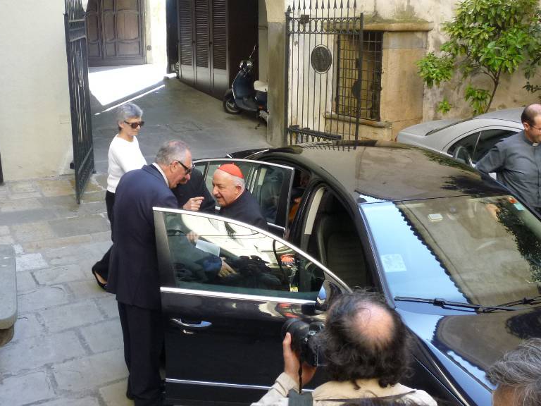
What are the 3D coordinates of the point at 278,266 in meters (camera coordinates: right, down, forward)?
(0.04, 0.34, 3.73)

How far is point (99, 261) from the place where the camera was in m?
6.14

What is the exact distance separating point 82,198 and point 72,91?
1394 mm

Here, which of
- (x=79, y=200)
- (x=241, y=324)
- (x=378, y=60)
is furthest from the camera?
(x=378, y=60)

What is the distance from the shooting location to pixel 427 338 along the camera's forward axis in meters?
3.34

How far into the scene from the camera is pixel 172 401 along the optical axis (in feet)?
12.7

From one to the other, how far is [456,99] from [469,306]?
7.96 metres

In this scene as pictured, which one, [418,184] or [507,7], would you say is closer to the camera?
[418,184]

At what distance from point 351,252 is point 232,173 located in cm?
95

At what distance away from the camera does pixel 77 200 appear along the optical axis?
325 inches

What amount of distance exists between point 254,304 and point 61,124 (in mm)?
6519

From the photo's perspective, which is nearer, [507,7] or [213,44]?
[507,7]

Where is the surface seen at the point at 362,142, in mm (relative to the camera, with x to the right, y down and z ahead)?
(701, -465, 5323)

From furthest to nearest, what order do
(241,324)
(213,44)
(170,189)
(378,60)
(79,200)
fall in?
1. (213,44)
2. (378,60)
3. (79,200)
4. (170,189)
5. (241,324)

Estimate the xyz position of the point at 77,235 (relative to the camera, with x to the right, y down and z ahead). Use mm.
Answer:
(-2066, 350, 7347)

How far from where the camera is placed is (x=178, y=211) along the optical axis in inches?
145

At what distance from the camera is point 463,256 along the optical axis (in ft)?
12.7

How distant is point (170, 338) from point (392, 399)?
195 cm

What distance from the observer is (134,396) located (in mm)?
4151

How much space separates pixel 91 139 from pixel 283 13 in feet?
11.5

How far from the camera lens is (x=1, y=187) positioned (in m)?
8.98

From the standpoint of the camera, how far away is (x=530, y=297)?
369 centimetres
